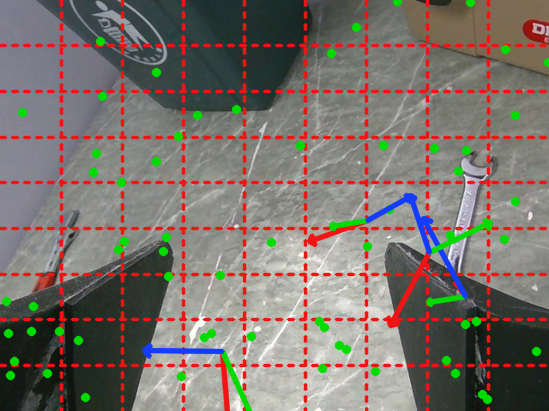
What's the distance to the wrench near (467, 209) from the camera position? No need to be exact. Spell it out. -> Three hundred fifty-five millimetres
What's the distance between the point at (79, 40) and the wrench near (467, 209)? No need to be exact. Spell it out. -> Eight hundred ninety-eight millimetres
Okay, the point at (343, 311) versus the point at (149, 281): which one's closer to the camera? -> The point at (149, 281)
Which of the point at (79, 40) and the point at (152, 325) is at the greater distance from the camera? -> The point at (79, 40)
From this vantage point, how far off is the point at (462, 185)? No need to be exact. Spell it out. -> Three hundred seventy-one millimetres
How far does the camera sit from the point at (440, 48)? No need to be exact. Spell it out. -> Four hundred seventy-five millimetres
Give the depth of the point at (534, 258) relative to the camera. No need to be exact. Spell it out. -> Three hundred nine millimetres
